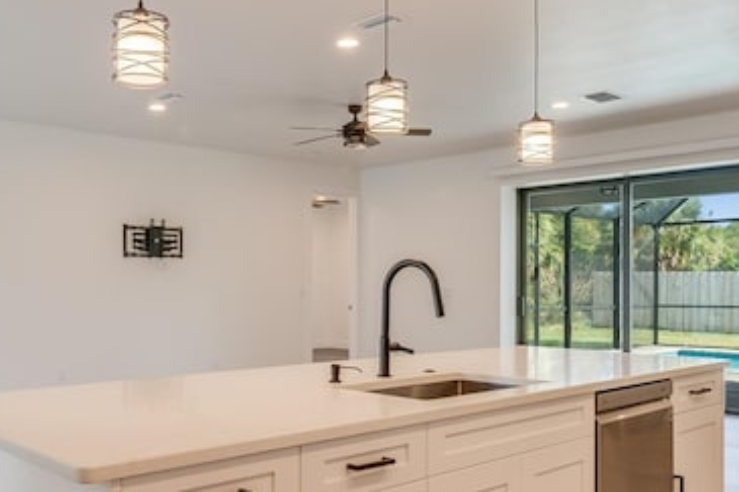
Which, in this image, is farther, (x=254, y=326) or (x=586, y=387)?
(x=254, y=326)

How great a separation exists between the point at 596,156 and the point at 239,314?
410 centimetres

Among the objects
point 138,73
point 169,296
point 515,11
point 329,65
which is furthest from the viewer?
point 169,296

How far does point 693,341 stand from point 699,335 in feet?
0.27

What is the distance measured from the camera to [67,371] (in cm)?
674

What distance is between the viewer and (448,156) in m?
8.90

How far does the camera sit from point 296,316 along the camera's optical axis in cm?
891

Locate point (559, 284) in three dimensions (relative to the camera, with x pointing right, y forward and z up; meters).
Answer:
(2.05, 8.41, -0.44)

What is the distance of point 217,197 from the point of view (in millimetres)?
8142

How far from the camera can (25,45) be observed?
4.44 meters

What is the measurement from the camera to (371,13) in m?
4.15

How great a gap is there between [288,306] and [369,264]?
1337 mm

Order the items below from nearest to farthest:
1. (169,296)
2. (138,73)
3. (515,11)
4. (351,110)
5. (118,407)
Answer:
(118,407) < (138,73) < (515,11) < (351,110) < (169,296)

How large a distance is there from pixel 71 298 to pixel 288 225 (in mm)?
2897

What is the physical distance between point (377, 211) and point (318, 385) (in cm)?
728

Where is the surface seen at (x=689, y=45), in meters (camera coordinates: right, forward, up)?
(1.97, 5.02, 1.24)

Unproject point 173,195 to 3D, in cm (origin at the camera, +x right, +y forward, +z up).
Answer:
(-212, 771, 55)

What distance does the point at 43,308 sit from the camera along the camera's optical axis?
657 cm

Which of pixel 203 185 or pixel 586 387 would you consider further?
pixel 203 185

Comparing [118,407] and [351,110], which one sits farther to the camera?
[351,110]

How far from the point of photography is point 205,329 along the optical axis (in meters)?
7.96

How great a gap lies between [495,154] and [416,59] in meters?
3.64

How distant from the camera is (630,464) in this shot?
2.70 meters
